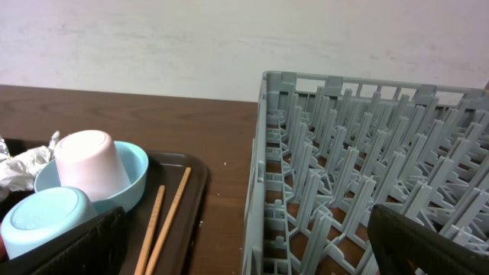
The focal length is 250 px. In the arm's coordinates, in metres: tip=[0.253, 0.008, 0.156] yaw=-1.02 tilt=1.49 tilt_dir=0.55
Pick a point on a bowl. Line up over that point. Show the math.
Bowl: at (133, 155)
Going straight down, the gripper lands: below the picture
Error right in the picture ≈ -0.144 m
Error up in the picture ≈ 0.211 m
Picture right, in the arm's axes = (cos(yaw), sin(yaw)) = (cos(-1.02), sin(-1.02)) = (0.523, -0.852)
Picture up, in the arm's axes = (-sin(yaw), cos(yaw)) = (0.852, 0.523)
Move = error right * picture right + error up * picture up = -0.144 * (0.523, -0.852) + 0.211 * (0.852, 0.523) = (0.104, 0.233) m
New position = tip + move = (0.253, 0.008) + (0.104, 0.233) = (0.357, 0.241) m
Length of the move = sqrt(0.104^2 + 0.233^2) = 0.255 m
Lined up before the move (within 0.02 m)? 0.255 >= 0.02, so no
